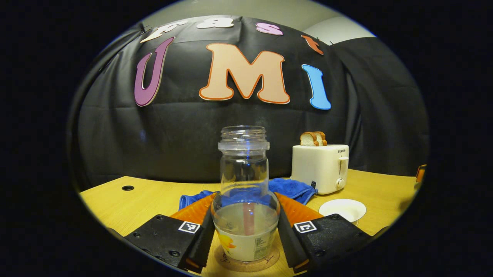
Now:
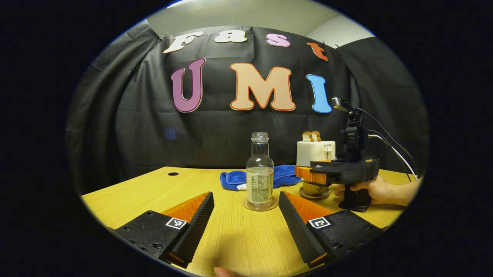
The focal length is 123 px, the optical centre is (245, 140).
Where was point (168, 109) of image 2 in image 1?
[127, 103]
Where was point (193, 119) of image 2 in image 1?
[151, 115]
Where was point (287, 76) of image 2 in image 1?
[279, 62]
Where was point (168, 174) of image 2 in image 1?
[122, 187]
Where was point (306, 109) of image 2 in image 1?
[302, 104]
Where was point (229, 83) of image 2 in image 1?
[202, 67]
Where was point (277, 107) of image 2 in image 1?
[265, 98]
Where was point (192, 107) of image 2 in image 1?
[149, 98]
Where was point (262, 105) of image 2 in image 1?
[246, 95]
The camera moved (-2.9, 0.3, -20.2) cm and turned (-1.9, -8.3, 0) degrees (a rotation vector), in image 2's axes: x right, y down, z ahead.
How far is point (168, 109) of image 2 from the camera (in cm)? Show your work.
Same point in image 1: (127, 103)
Lens distortion: too large to triangulate
Depth ≈ 60.6 cm
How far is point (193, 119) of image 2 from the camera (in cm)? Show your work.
Same point in image 1: (151, 115)
Lens distortion: too large to triangulate
Depth ≈ 62.8 cm
